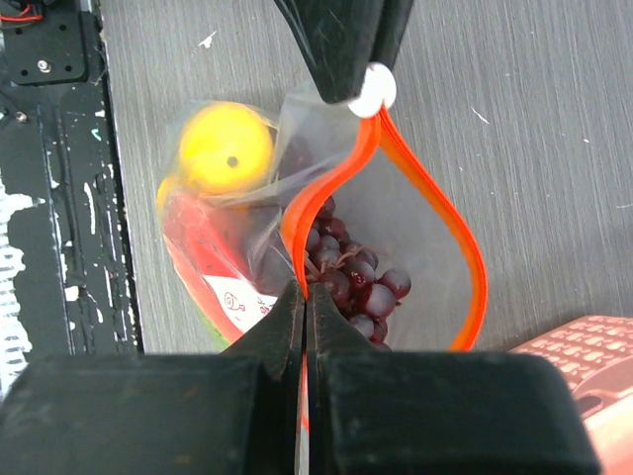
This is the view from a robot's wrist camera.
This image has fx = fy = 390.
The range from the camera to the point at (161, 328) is 15 in.
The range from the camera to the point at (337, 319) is 4 in.
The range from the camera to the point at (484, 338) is 16 in.
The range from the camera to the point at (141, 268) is 15 in.
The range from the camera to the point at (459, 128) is 16 in.
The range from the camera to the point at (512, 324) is 16 in.
